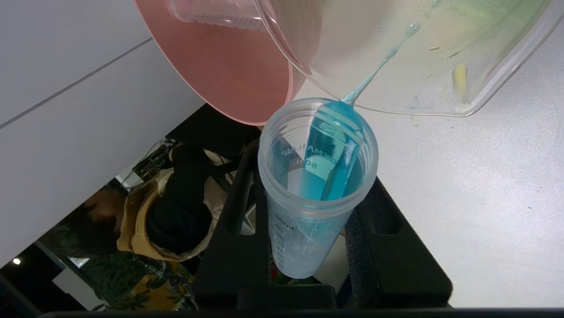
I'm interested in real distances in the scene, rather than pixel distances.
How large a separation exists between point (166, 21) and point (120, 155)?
1.300ft

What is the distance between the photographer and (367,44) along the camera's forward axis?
201 mm

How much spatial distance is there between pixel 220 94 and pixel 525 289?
33.0cm

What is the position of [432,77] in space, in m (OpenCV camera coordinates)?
(0.047, -0.024, 0.086)

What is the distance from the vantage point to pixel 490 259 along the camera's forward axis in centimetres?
26.6

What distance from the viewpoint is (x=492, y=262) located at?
26.6 cm

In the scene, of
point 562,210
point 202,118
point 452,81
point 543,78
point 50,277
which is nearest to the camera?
point 452,81

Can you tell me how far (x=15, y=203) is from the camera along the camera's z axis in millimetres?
387

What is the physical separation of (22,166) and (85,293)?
2067 millimetres

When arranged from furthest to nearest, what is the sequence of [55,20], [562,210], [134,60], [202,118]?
[202,118], [134,60], [55,20], [562,210]

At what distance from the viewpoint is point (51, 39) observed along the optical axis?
260 millimetres

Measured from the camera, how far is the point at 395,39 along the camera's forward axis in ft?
0.607

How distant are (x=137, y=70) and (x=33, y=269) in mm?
2072

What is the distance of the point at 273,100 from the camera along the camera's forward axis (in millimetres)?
223

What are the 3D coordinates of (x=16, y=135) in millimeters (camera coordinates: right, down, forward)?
(-285, -23, 305)

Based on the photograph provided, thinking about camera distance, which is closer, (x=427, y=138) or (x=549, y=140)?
(x=549, y=140)

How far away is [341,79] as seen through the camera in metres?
0.238

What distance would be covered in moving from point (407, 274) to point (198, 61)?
0.770ft

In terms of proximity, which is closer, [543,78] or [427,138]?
[543,78]

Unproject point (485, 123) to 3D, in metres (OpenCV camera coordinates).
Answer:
(0.134, -0.022, 0.183)

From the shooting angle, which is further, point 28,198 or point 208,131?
point 208,131

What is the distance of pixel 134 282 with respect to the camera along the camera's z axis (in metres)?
2.068

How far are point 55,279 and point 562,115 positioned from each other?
2.454 m
